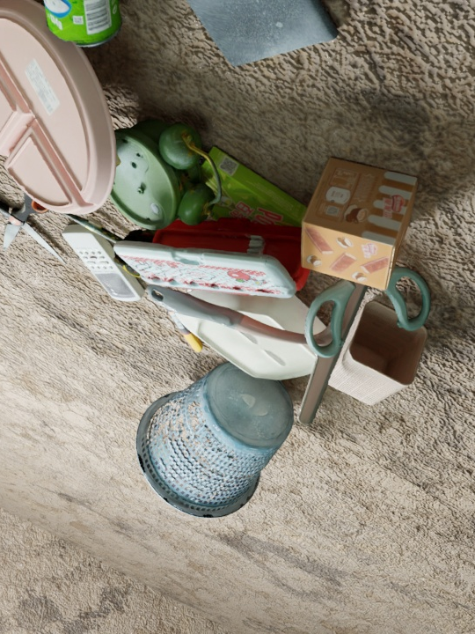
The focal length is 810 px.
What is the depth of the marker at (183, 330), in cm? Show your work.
Edges: (168, 313), (202, 350)
True size parallel to the image plane ≈ 7.5 cm
Size in the image = sqrt((202 - 168)^2 + (350 - 313)^2) = 50 px
Depth = focal length * true size / size in the image = 810 * 7.5 / 50 = 121.5 cm
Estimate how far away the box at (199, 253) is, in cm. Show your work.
Edges: (115, 251), (309, 271)
True size parallel to the image plane ≈ 21.3 cm
Size in the image = sqrt((309 - 115)^2 + (271 - 251)^2) = 195 px
Depth = focal length * true size / size in the image = 810 * 21.3 / 195 = 88.5 cm
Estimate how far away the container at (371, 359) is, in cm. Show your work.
Edges: (392, 309), (349, 395)
True size parallel to the image plane ≈ 12.3 cm
Size in the image = sqrt((392 - 349)^2 + (395 - 309)^2) = 96 px
Depth = focal length * true size / size in the image = 810 * 12.3 / 96 = 103.8 cm
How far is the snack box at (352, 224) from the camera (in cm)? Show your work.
Edges: (372, 166), (339, 278)
True size parallel to the image plane ≈ 12.0 cm
Size in the image = sqrt((372 - 339)^2 + (278 - 166)^2) = 117 px
Depth = focal length * true size / size in the image = 810 * 12.0 / 117 = 83.1 cm
